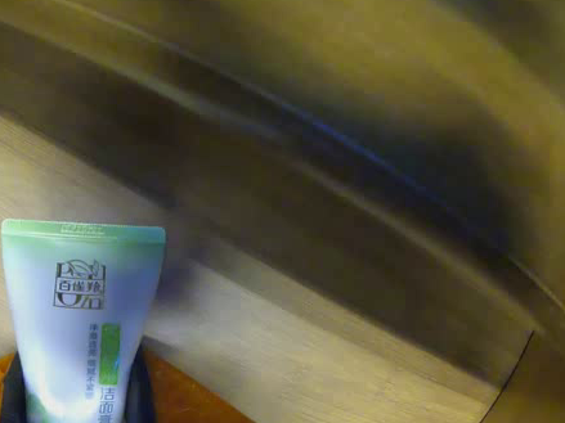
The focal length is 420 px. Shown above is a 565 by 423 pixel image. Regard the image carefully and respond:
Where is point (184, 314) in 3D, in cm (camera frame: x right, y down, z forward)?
(-3.3, 4.3, 14.6)

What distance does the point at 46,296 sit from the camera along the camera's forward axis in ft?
0.31

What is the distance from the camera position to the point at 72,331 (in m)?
0.10

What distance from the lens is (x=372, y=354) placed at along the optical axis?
176mm

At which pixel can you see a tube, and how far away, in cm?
(79, 356), 9.9 cm

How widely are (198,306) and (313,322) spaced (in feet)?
0.16

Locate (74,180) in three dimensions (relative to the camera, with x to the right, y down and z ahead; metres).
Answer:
(-0.075, -0.013, 0.139)

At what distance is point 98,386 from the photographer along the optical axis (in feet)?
0.34

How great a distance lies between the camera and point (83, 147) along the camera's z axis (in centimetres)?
14.2

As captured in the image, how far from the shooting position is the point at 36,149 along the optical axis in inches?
5.31

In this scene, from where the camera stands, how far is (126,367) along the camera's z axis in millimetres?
108

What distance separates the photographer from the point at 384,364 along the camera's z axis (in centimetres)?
17.8

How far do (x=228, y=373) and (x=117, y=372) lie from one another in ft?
0.18
